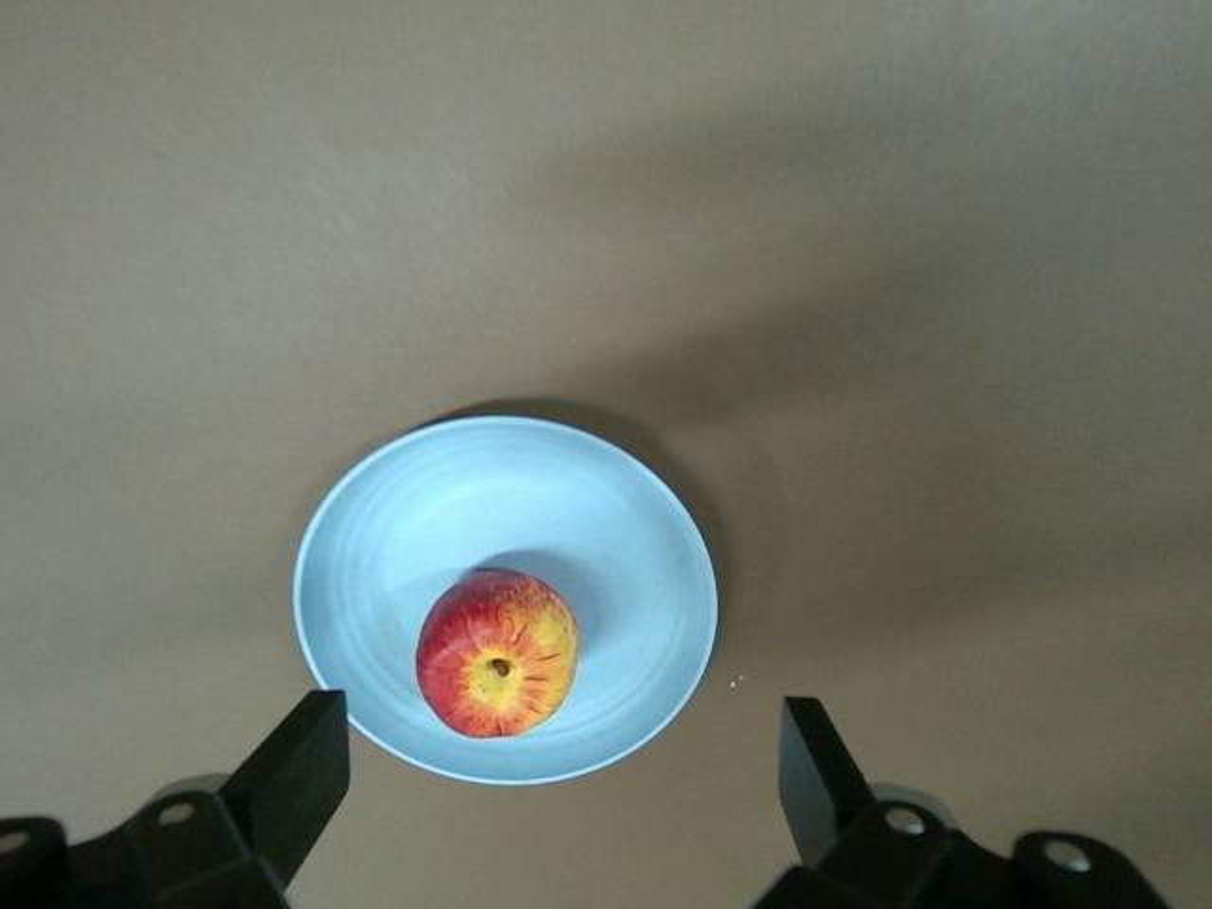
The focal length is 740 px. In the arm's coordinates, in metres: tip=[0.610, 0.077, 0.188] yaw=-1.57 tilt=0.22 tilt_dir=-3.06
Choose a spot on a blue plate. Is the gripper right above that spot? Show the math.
Blue plate: at (536, 497)
Where the gripper would land: (581, 476)
Gap right in the picture ≈ -0.022 m
Gap up in the picture ≈ -0.011 m
Picture right, in the arm's axes = (cos(yaw), sin(yaw)) = (cos(-1.57), sin(-1.57)) = (0.001, -1.000)
Picture up, in the arm's axes = (-sin(yaw), cos(yaw)) = (1.000, 0.001)
Move = gap right × picture right + gap up × picture up = -0.022 × (0.001, -1.000) + (-0.011) × (1.000, 0.001) = (-0.011, 0.022) m
New position = tip + move = (0.610, 0.077) + (-0.011, 0.022) = (0.599, 0.099) m
Length of the move = √((-0.011)² + 0.022²) = 0.025 m
Lined up (within 0.02 m)? 0.025 ≥ 0.02, so no
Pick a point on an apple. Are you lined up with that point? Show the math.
Apple: at (499, 642)
Where the gripper would land: (581, 476)
Gap right in the picture ≈ -0.036 m
Gap up in the picture ≈ -0.055 m
Picture right, in the arm's axes = (cos(yaw), sin(yaw)) = (cos(-1.57), sin(-1.57)) = (0.001, -1.000)
Picture up, in the arm's axes = (-sin(yaw), cos(yaw)) = (1.000, 0.001)
Move = gap right × picture right + gap up × picture up = -0.036 × (0.001, -1.000) + (-0.055) × (1.000, 0.001) = (-0.055, 0.036) m
New position = tip + move = (0.610, 0.077) + (-0.055, 0.036) = (0.555, 0.113) m
Length of the move = √((-0.055)² + 0.036²) = 0.066 m
Lined up (within 0.02 m)? 0.066 ≥ 0.02, so no
